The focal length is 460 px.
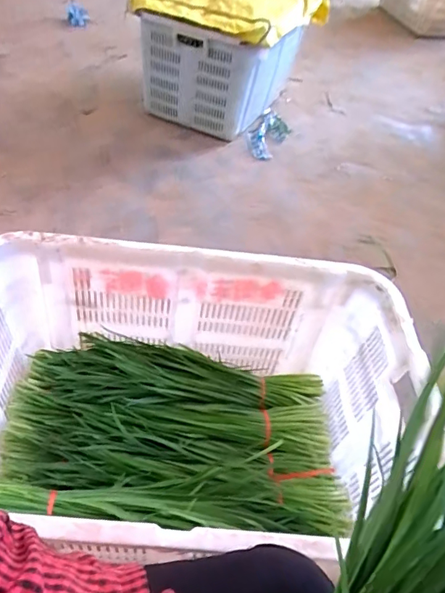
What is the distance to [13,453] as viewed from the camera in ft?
2.380

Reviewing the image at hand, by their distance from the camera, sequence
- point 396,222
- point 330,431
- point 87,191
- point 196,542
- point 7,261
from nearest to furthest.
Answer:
point 196,542, point 7,261, point 330,431, point 87,191, point 396,222

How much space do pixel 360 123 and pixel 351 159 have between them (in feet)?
0.736

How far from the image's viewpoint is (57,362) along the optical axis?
0.837 meters

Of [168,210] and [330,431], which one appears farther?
[168,210]

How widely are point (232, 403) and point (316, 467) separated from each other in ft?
0.599

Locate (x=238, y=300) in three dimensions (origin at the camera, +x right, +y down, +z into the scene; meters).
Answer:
(0.026, 0.009, 0.828)

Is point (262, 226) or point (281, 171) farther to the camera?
point (281, 171)

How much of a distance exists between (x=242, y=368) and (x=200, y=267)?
279 mm

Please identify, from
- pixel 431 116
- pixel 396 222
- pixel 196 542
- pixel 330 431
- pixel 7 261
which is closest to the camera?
pixel 196 542

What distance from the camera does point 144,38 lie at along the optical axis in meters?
1.575

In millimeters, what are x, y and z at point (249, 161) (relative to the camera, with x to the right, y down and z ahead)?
(84, -438, 1590)

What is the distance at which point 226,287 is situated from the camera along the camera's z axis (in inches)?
31.75

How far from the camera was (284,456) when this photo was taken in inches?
31.79

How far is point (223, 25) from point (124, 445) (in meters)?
1.258

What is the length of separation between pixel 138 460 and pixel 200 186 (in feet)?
3.109

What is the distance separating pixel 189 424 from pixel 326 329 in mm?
299

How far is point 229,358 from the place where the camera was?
935 mm

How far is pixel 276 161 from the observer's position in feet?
5.334

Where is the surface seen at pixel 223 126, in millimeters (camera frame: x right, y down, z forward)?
(-1, -559, 1607)

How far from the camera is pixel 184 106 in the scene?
163.2cm

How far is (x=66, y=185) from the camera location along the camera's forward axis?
1332 mm

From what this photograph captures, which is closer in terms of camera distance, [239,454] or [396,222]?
[239,454]
